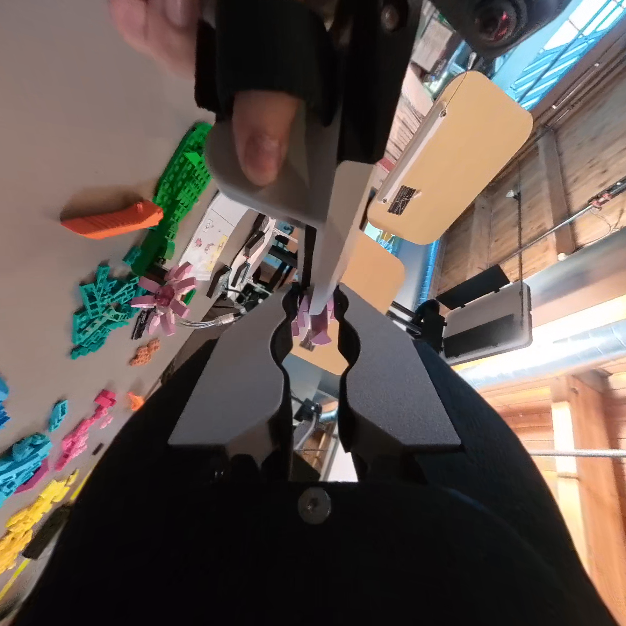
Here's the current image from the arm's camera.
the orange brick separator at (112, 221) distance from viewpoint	17.9 centimetres
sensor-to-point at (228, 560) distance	4.4 centimetres
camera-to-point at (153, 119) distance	18.1 centimetres
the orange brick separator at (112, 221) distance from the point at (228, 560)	20.1 centimetres
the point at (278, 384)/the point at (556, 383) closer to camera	the point at (278, 384)
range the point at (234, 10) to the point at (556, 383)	309.1 centimetres
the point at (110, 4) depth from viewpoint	10.6 centimetres
